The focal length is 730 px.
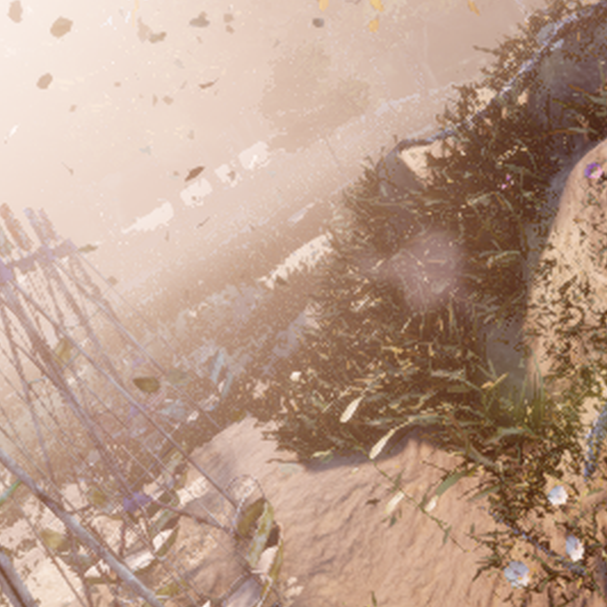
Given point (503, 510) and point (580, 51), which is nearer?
point (503, 510)

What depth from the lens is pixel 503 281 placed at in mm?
11557

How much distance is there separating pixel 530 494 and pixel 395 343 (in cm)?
459

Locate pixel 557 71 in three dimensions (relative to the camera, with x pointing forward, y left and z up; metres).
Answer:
(12.91, -4.63, 4.26)

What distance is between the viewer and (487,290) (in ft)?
36.9

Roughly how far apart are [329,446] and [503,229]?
5.32 meters

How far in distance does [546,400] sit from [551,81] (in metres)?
5.95

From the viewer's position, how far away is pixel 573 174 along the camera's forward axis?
35.4 ft

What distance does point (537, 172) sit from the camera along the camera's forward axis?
12189mm

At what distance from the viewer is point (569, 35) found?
42.2 ft

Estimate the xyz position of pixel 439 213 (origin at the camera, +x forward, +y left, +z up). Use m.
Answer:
(13.35, -2.48, 1.73)

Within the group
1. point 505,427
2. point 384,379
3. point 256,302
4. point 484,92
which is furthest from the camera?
point 256,302

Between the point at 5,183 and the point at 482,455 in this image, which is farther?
the point at 5,183

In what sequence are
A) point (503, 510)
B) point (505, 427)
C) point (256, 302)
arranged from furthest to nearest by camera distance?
point (256, 302) > point (505, 427) > point (503, 510)

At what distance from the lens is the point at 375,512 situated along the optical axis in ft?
40.1

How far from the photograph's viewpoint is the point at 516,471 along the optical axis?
910 centimetres

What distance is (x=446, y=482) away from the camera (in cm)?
1047

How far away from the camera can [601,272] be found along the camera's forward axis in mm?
9856

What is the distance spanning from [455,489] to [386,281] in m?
3.79

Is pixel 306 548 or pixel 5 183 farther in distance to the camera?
pixel 5 183

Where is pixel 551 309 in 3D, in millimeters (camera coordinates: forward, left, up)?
(10944, -3617, 0)

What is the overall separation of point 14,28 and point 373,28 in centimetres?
5504

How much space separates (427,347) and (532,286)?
2.36 m
